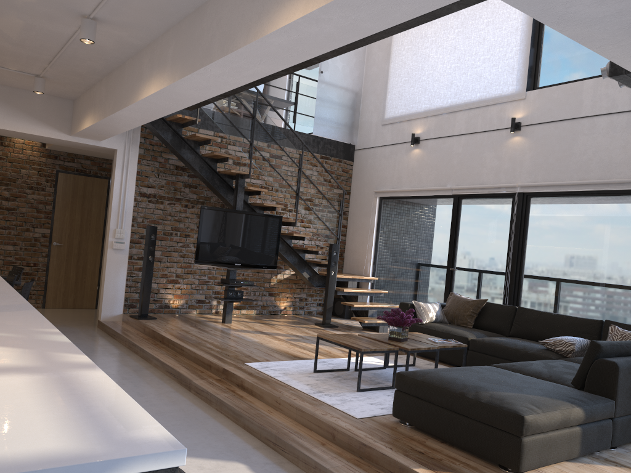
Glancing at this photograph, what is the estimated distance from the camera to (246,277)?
8350 millimetres

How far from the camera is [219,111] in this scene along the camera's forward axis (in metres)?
6.90

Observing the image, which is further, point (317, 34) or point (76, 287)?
point (76, 287)

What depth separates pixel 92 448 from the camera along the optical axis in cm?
107

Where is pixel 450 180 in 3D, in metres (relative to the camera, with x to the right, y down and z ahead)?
(1.88, -0.90, 7.65)

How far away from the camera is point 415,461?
120 inches

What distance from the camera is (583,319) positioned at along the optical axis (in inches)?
216

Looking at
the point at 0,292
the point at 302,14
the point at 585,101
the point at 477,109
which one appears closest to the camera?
the point at 302,14

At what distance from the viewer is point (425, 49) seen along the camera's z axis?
27.0ft

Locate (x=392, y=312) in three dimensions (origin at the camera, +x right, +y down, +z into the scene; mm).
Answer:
(709, 621, 5010)

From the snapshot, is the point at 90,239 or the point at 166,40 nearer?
the point at 166,40

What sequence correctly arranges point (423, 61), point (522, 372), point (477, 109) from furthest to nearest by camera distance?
point (423, 61) > point (477, 109) > point (522, 372)

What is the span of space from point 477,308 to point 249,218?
10.1 feet

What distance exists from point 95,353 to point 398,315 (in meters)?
3.20

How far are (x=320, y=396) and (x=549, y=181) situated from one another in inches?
158

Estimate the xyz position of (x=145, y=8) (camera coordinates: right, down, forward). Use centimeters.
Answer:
(-118, -163, 377)

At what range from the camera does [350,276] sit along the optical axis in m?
8.37

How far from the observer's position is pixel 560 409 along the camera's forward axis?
3166 mm

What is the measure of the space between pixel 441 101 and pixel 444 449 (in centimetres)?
575

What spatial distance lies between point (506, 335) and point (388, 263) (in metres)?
2.79

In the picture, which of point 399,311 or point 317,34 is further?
point 399,311

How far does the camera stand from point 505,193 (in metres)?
6.95

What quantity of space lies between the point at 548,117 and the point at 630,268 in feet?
6.57
